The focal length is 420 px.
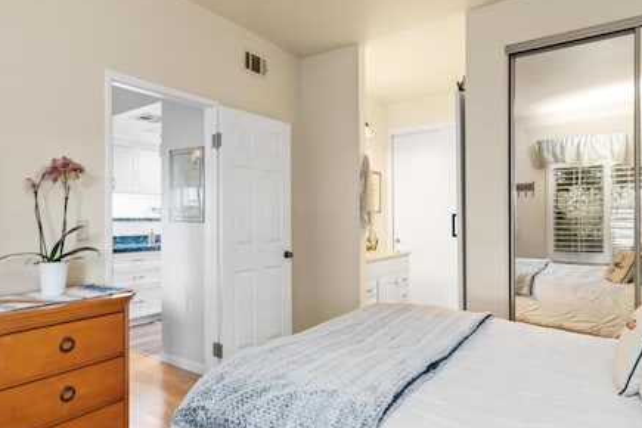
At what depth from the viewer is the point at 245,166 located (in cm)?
334

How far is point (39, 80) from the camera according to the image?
6.96ft

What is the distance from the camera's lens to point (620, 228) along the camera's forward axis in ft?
8.85

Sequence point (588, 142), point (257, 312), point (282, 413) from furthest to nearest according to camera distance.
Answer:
1. point (257, 312)
2. point (588, 142)
3. point (282, 413)

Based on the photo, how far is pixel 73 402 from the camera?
5.91 ft

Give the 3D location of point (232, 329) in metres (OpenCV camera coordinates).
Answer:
(-0.68, 0.89, 3.19)

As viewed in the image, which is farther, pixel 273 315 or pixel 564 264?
pixel 273 315

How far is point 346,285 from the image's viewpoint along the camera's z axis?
375 centimetres

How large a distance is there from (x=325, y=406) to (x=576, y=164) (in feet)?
8.24

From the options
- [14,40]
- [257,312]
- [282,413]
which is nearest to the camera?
[282,413]

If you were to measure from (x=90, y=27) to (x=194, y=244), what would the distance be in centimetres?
174

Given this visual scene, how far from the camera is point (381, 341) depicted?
71.0 inches

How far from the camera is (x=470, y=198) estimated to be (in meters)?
3.15

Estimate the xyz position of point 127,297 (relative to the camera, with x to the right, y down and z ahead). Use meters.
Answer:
(-0.93, 0.40, 1.99)

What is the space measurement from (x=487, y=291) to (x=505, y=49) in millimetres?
1736

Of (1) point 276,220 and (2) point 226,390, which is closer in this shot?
(2) point 226,390

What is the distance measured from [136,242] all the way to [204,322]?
2682mm

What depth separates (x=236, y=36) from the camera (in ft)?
11.0

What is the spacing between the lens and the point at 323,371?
140cm

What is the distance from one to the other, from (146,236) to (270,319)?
313 centimetres

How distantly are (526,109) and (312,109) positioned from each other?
183cm

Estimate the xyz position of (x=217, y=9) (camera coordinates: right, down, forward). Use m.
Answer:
(-0.77, -1.52, 3.09)

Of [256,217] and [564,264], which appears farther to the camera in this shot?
[256,217]
